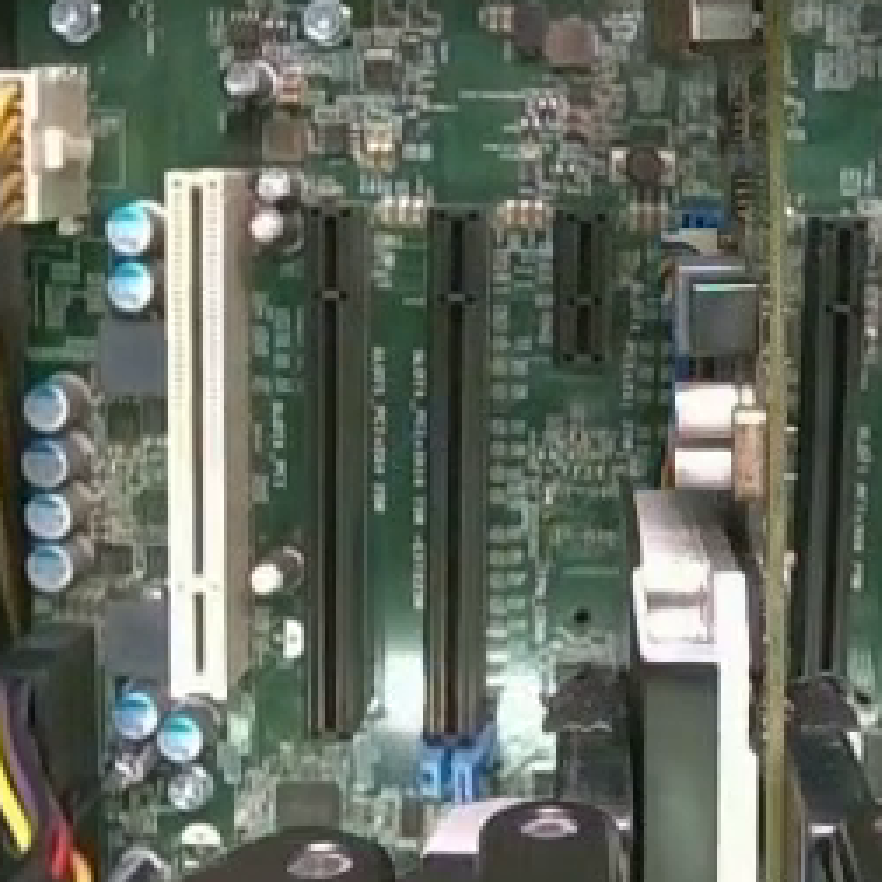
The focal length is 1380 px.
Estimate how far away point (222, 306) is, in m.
0.22
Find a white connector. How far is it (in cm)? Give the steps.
Position in the image: (54, 92)
Opposite edges: (21, 69), (29, 223)
Span in pixels = √((29 − 21)² + (223 − 69)²) = 154 px
True span ≈ 2.3 cm
Distance from the camera = focal length × true span / span in pixels = 1380 × 2.3 / 154 = 20.6 cm
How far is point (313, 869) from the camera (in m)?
0.10
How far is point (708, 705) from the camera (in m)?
0.13
